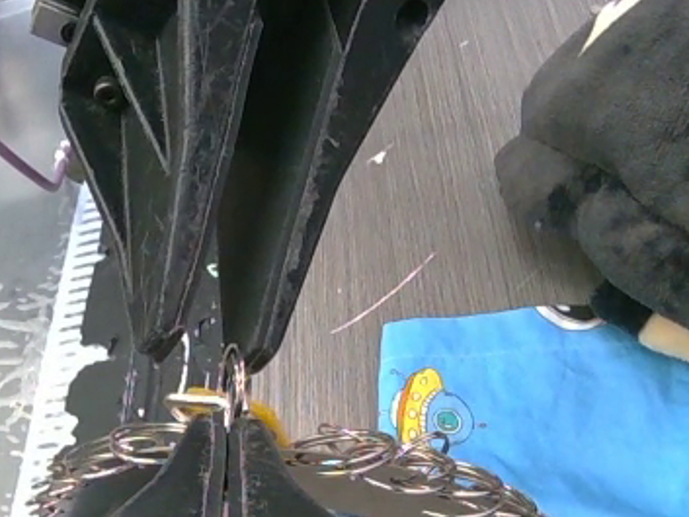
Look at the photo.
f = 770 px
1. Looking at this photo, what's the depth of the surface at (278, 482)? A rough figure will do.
103 millimetres.
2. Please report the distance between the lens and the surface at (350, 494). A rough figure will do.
150 millimetres.
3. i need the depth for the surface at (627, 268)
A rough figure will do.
350 millimetres.
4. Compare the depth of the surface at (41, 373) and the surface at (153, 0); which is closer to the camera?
The surface at (153, 0).
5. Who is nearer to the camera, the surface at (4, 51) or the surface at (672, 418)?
The surface at (672, 418).
